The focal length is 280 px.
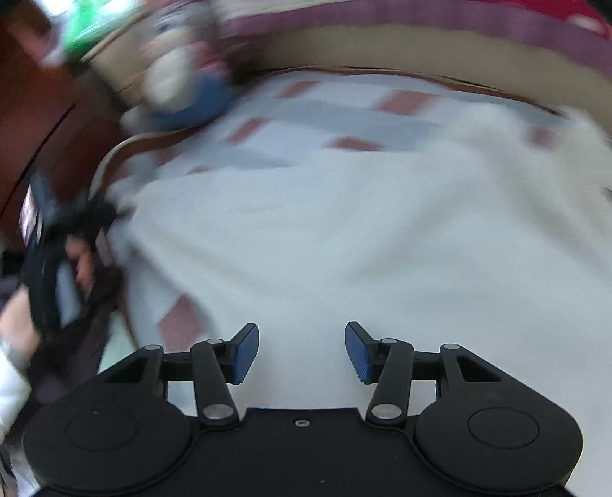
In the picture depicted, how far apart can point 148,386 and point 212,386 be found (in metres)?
0.019

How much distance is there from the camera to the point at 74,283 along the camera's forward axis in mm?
251

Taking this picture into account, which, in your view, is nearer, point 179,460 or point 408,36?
point 179,460

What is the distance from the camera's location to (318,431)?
5.1cm

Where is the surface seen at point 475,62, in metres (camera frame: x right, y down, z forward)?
(0.220, -0.247, 0.245)

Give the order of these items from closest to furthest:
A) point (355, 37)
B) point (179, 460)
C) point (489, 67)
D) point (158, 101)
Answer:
point (179, 460) < point (489, 67) < point (355, 37) < point (158, 101)

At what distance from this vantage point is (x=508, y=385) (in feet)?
0.181

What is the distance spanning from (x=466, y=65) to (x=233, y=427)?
42.2cm

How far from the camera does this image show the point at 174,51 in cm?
46.3

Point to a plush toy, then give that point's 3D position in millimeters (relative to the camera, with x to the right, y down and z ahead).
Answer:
[183,91], at (-229, -322, 450)

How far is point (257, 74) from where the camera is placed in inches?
26.05

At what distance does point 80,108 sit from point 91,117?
0.124ft

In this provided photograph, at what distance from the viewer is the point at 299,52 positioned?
489 millimetres

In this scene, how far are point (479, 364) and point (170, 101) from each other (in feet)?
1.988

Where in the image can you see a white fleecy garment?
[344,229]

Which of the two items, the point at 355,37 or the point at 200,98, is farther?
the point at 200,98

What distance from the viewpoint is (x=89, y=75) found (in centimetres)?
49.8

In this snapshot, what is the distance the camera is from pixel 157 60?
465 mm

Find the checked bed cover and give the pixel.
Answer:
[344, 122]

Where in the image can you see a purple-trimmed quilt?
(420, 23)

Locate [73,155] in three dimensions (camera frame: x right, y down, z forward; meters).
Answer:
(-0.507, -0.229, 0.450)
